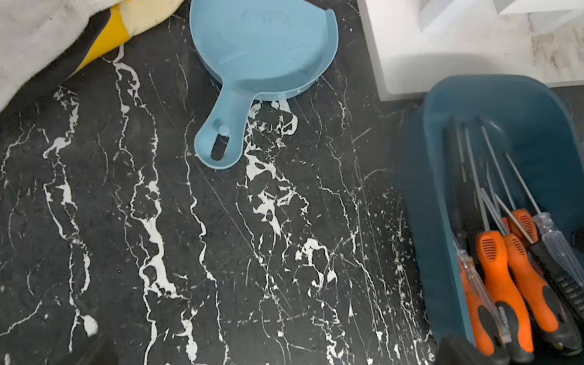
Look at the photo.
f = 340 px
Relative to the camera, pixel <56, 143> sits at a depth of 26.5 cm.
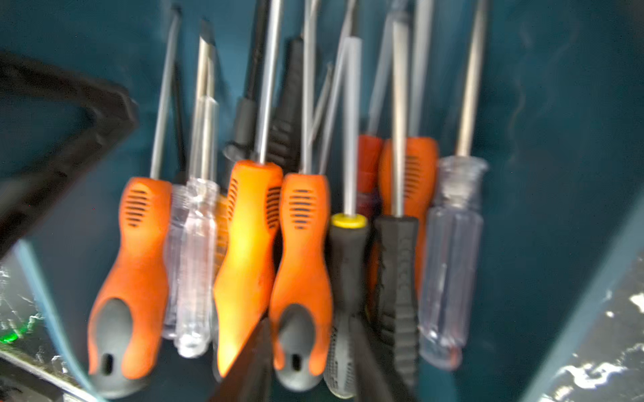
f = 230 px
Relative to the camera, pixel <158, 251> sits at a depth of 9.6 cm.
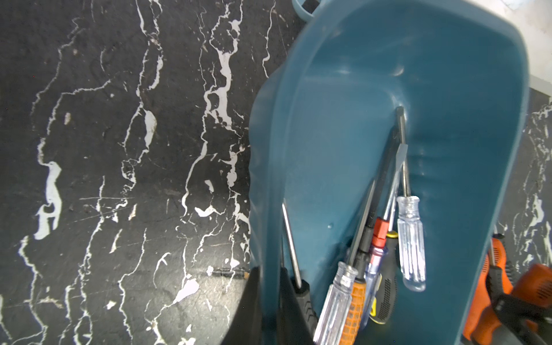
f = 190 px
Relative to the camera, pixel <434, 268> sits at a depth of 14.8 cm.
